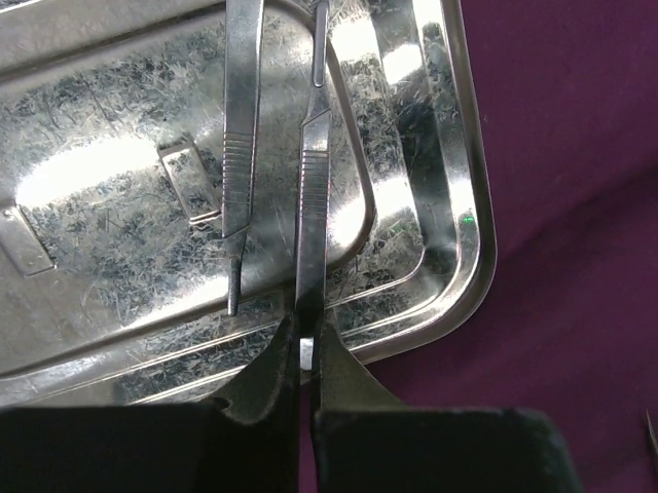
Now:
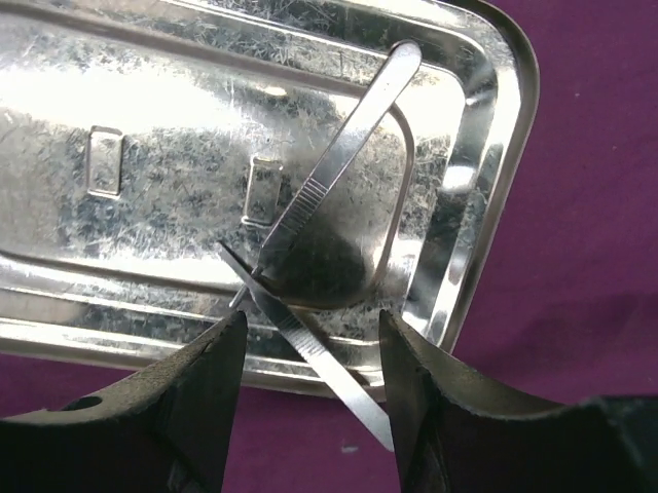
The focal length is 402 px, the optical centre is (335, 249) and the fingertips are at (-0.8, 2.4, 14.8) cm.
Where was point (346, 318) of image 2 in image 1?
[363, 267]
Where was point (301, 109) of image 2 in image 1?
[173, 65]
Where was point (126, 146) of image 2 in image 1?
[27, 212]
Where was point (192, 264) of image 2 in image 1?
[171, 294]
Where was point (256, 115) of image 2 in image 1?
[130, 101]
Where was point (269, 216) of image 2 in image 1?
[214, 202]
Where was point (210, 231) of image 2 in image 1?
[165, 252]
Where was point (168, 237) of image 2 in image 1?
[130, 281]
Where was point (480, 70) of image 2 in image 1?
out of view
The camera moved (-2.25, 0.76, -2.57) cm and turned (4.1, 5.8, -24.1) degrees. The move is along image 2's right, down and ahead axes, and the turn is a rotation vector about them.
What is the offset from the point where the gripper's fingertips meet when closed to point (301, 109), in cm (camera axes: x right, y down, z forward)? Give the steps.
Match in image 1: (173, 65)
Lens distortion: small
With the camera's turn undone = (173, 65) rotated by (-4.1, -5.8, 24.1) degrees = (217, 34)
Disparity in x = 217 - 301 = -84 px
Pixels from centre = 217 - 335 = -118 px
Depth = (focal length * move right - pixels from centre * move ahead) / disparity = (402 * (-2.25) - (-118) * (-2.57)) / (-84) = (-904.5 - 303.26) / (-84) = -1207.76 / (-84) = 14.4 cm
Right of the camera = (x - centre x) * depth / focal length = (301 - 335) * 14.4 / 402 = -1.2 cm
Down from the camera = (y - centre y) * depth / focal length = (109 - 249) * 14.4 / 402 = -5.0 cm
From the fingertips = (right, down, depth) - fingertips = (-1.2, -5.0, 14.4) - (-0.8, 2.4, 14.8) = (-0.4, -7.4, -0.4) cm
Between the fingers? no
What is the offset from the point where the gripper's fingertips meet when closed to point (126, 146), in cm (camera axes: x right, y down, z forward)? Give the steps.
Match in image 1: (27, 212)
Lens distortion: small
With the camera's turn undone = (27, 212) rotated by (-4.1, -5.8, 24.1) degrees = (4, 99)
Disparity in x = 4 - 126 = -122 px
Pixels from centre = 4 - 335 = -331 px
Depth = (focal length * move right - pixels from centre * move ahead) / disparity = (402 * (-2.25) - (-331) * (-2.57)) / (-122) = (-904.5 - 850.67) / (-122) = -1755.17 / (-122) = 14.4 cm
Right of the camera ~ -7.6 cm
Down from the camera ~ -3.8 cm
From the fingertips = (right, down, depth) - fingertips = (-7.6, -3.8, 14.4) - (-0.8, 2.4, 14.8) = (-6.8, -6.2, -0.4) cm
Between the fingers? no
